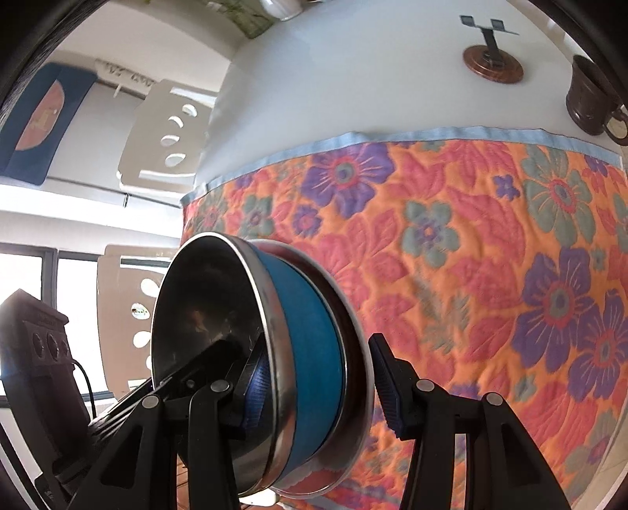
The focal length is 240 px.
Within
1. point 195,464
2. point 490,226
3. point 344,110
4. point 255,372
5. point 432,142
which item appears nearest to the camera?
point 195,464

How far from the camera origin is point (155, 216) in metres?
0.893

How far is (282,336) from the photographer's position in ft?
0.243

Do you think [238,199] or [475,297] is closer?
[475,297]

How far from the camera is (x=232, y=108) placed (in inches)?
16.22

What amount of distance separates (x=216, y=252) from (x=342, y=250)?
6.10 inches

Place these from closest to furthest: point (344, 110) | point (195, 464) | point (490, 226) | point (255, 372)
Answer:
point (195, 464) → point (255, 372) → point (490, 226) → point (344, 110)

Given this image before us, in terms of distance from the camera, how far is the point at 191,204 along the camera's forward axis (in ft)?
1.382

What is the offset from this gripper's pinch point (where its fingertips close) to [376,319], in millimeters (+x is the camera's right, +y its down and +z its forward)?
(58, 5, 100)

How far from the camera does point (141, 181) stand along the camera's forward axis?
1.363 feet

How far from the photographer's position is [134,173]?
1.309ft

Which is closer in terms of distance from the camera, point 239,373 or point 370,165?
point 239,373

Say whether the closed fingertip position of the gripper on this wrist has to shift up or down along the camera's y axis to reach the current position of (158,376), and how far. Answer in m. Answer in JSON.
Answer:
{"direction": "down", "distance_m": 0.028}

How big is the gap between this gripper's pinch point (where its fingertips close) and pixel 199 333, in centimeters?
7.9

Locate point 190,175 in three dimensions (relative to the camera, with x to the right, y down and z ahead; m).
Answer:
(-0.308, -0.249, 0.502)

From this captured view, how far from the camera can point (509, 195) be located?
6.50 inches

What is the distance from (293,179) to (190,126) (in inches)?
18.25

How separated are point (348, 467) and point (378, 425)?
0.526ft

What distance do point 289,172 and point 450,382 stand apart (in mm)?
308

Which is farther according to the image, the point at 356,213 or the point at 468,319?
the point at 356,213

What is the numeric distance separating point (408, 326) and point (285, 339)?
170 mm

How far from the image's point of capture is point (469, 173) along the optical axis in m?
0.186

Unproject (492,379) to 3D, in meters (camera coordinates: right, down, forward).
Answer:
(0.163, 0.094, 0.165)

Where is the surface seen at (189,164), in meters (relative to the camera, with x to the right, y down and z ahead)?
(-0.316, -0.281, 0.500)

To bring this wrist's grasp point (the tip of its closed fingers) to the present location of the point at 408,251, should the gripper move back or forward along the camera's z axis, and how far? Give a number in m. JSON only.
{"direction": "forward", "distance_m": 0.088}

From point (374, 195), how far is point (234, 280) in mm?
172

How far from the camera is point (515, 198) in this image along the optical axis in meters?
0.162
